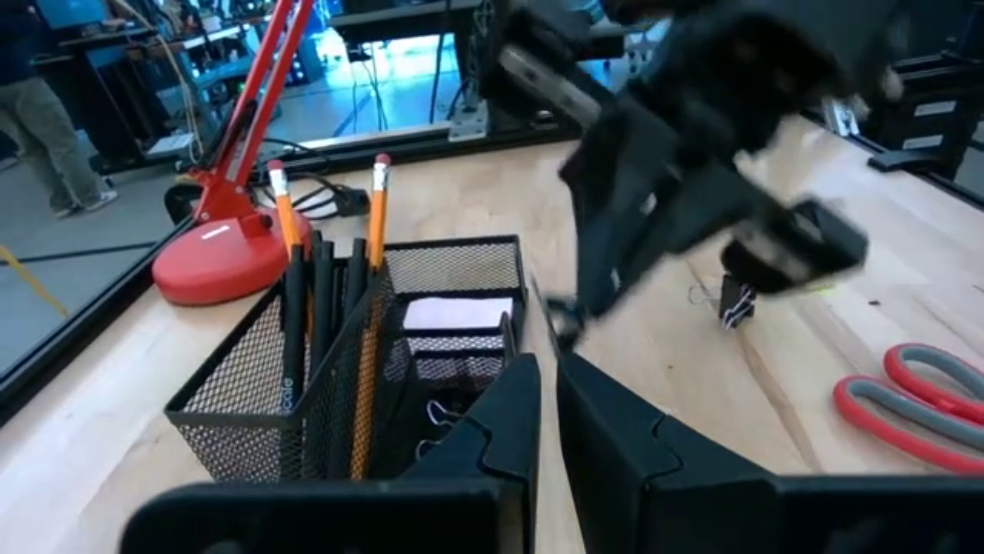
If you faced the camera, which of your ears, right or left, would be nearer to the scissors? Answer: left
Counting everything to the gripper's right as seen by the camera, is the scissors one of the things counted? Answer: yes
